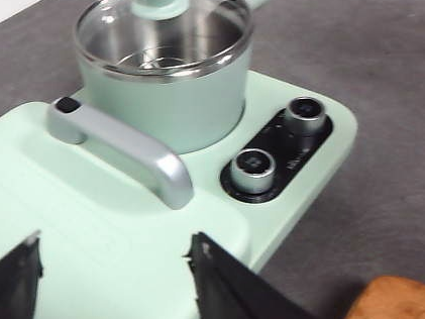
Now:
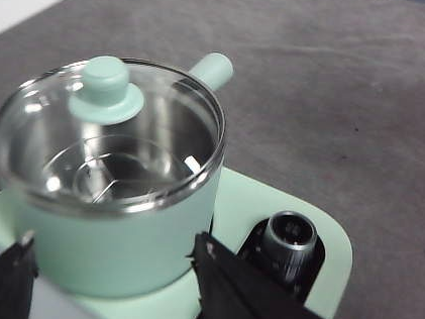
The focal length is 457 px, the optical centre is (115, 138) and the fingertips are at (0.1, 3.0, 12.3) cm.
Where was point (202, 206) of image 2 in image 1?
[230, 83]
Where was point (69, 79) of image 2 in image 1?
out of view
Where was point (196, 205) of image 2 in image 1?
[224, 80]
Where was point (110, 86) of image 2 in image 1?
out of view
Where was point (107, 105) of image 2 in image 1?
[159, 6]
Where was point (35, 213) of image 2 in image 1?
[109, 82]
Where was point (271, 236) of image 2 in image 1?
[288, 114]
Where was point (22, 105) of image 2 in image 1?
[100, 15]
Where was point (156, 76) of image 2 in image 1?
out of view
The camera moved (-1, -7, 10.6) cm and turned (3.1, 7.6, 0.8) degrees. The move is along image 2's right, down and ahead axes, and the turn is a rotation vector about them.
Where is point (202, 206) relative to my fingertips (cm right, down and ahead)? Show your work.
In image 1: (230, 83)
Lens distortion: small
Without the rotation = (230, 83) rotated by (-3.1, -7.6, -0.8) degrees = (166, 108)
Disparity in y = 108 − 206 = -98 px
Pixels from centre = 108 − 138 = -30 px
Depth = (focal length × move down − pixels from centre × move ahead) / disparity = (457 × (-7) − (-30) × 10.6) / (-98) = (-3199 − (-318)) / (-98) = -2881 / (-98) = 29.4 cm
Right of the camera = (x − centre x) × depth / focal length = (202 − 115) × 29.4 / 457 = 5.6 cm
Down from the camera = (y − centre y) × depth / focal length = (206 − 138) × 29.4 / 457 = 4.4 cm
Offset = (right, down, depth) − fingertips = (5.6, 4.4, 29.4) − (0.1, 3.0, 12.3) = (5.5, 1.4, 17.1) cm
If I closed now, would that point be between the fingertips? no
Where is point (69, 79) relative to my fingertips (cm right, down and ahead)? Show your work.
In image 1: out of view, so can't triangulate
Estimated depth ≈ 35.9 cm
Right of the camera = (x − centre x) × depth / focal length = (69 − 115) × 35.9 / 457 = -3.6 cm
Down from the camera = (y − centre y) × depth / focal length = (79 − 138) × 35.9 / 457 = -4.6 cm
Offset = (right, down, depth) − fingertips = (-3.6, -4.6, 35.9) − (0.1, 3.0, 12.3) = (-3.7, -7.6, 23.6) cm
If I closed now, would that point be between the fingertips? no
